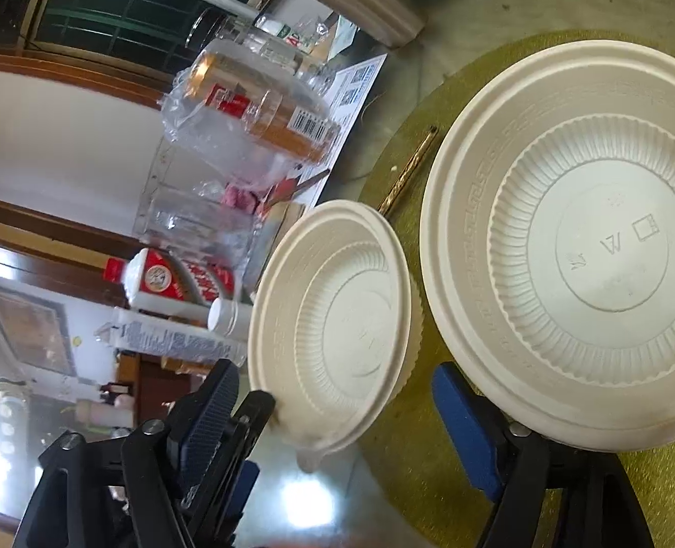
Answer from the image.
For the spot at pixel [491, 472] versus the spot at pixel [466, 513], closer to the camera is the spot at pixel [491, 472].
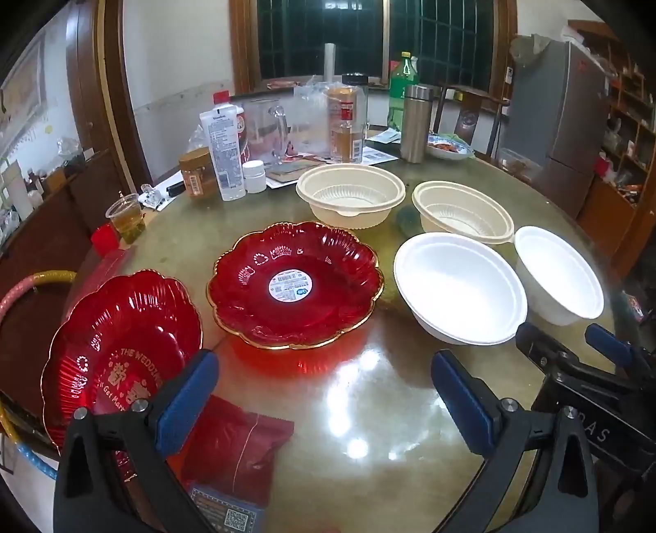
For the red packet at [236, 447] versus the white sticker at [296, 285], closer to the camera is the red packet.
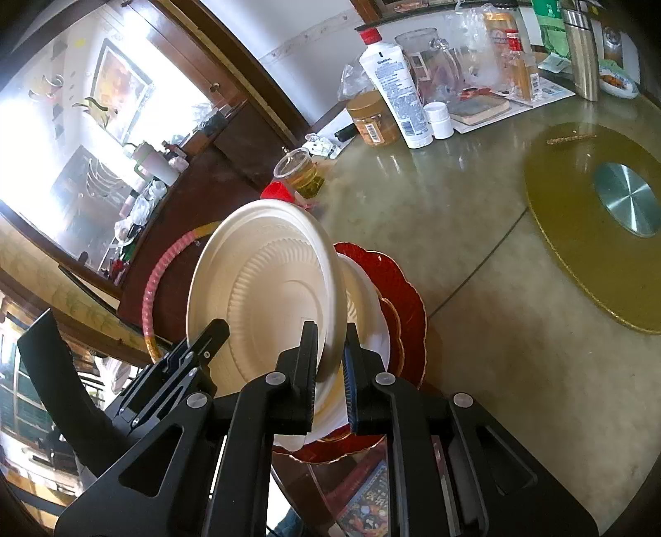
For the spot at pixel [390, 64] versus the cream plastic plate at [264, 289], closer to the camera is the cream plastic plate at [264, 289].
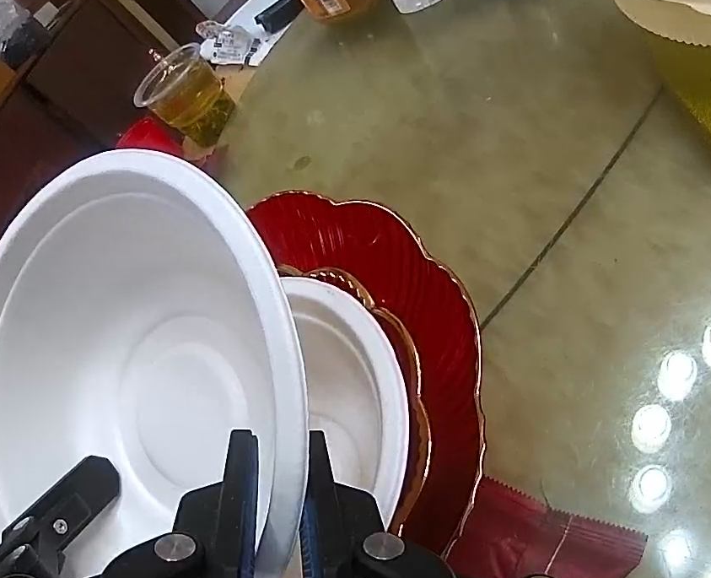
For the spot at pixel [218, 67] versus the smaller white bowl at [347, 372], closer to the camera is the smaller white bowl at [347, 372].
